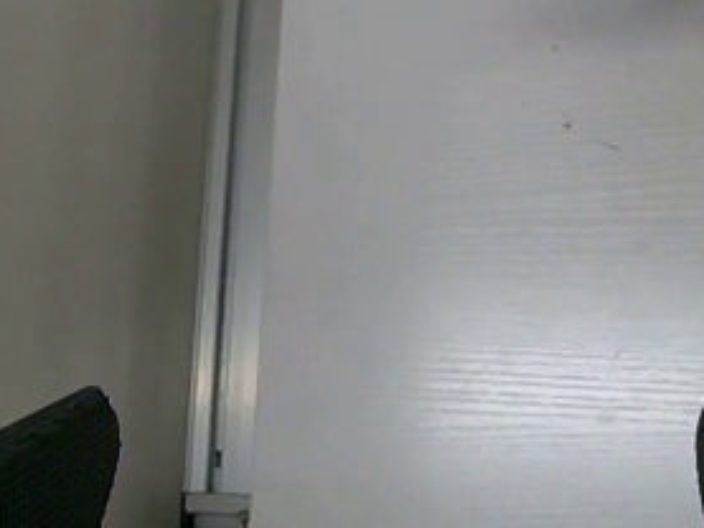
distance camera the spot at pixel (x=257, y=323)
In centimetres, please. It's roughly 51.8 centimetres from the lens.
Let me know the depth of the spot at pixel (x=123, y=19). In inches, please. Estimated at 20.7 inches.
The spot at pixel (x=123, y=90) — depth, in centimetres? It's 52.1 centimetres away.
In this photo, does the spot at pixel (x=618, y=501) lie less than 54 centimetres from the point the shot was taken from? yep
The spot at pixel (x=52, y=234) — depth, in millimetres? It's roughly 466 millimetres from the lens.
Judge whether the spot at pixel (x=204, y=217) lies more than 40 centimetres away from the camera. yep
